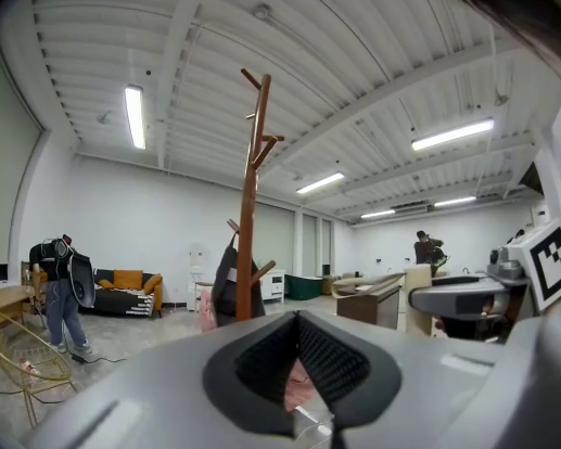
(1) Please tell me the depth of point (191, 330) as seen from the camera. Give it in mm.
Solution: 1846 millimeters.
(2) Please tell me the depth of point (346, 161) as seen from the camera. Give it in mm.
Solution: 2765 millimeters.
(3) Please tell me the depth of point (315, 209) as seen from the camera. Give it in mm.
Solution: 4724 millimeters.
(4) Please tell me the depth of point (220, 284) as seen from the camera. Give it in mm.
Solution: 352 millimeters.
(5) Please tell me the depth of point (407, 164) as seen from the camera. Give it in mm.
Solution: 2535 millimeters.
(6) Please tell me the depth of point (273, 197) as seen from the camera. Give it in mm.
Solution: 4176 millimeters.
